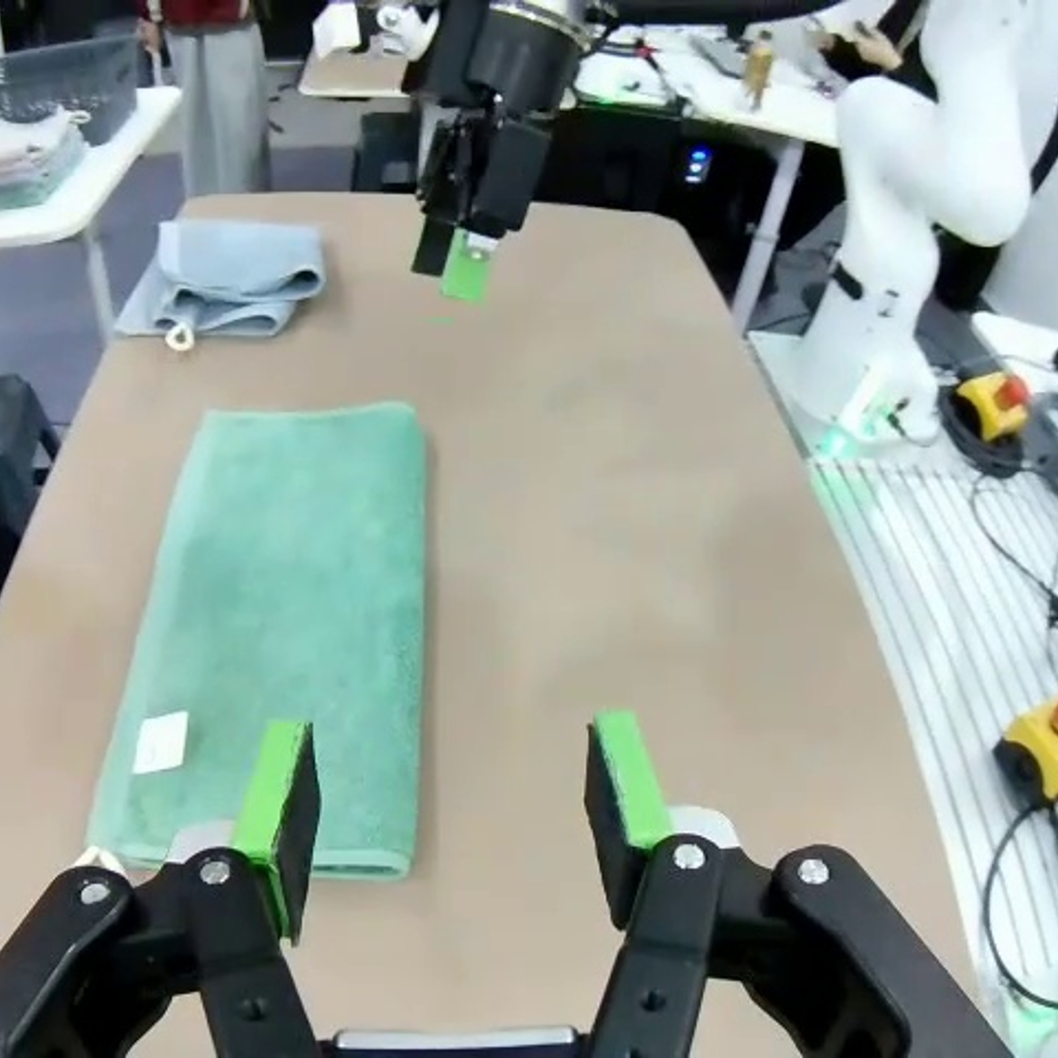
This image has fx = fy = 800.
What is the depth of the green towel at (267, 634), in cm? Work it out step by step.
Actual size ~ 17.6 cm
Endpoints: (141, 628), (423, 642)
Size in the image = sqrt((423 - 141)**2 + (642 - 628)**2) = 282 px
Depth = focal length * actual size / size in the image = 800 * 17.6 / 282 = 49.9 cm
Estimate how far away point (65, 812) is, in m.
0.387
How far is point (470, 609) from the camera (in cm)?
50.2
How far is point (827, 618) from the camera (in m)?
0.517
